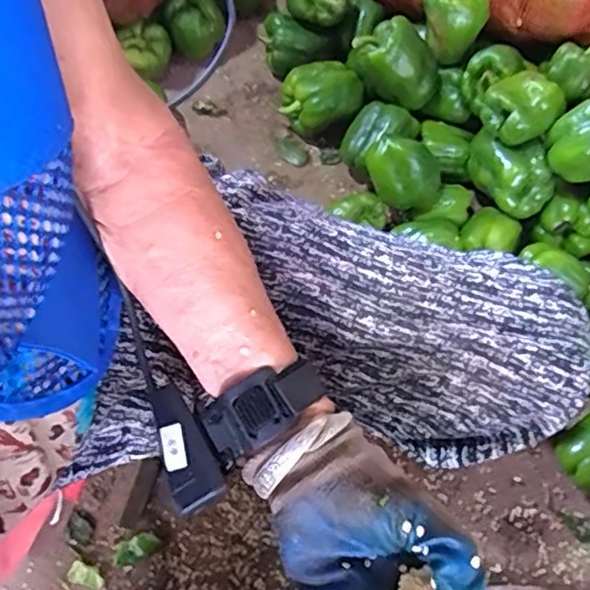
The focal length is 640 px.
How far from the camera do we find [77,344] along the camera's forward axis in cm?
33.4

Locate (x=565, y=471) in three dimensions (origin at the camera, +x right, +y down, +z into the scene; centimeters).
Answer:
(31.3, 20.4, 74.3)

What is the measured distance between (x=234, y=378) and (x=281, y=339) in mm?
35

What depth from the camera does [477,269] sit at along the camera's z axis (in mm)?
416

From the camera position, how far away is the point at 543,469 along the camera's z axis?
0.75 meters

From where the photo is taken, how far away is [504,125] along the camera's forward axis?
727 millimetres

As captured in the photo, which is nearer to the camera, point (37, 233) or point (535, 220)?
point (37, 233)

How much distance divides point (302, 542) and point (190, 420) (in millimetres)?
90

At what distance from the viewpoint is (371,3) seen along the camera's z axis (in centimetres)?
87.3

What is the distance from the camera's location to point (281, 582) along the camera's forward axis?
2.342ft

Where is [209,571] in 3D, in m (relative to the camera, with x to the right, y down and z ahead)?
(-0.095, 0.305, 0.716)

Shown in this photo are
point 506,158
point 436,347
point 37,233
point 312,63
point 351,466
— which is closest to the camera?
point 37,233

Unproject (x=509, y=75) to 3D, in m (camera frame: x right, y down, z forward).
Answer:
(0.258, -0.264, 0.752)

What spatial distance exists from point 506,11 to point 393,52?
193 millimetres

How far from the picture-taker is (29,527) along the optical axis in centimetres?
43.7

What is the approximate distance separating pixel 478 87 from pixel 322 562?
626mm

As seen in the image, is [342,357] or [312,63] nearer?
[342,357]

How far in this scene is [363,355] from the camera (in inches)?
16.21

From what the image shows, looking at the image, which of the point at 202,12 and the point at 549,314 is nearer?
the point at 549,314

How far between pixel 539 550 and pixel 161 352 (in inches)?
21.28

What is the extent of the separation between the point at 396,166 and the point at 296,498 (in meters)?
0.51

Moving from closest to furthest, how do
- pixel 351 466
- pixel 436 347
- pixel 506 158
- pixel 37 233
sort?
pixel 37 233 → pixel 351 466 → pixel 436 347 → pixel 506 158

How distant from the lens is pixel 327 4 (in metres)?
0.82
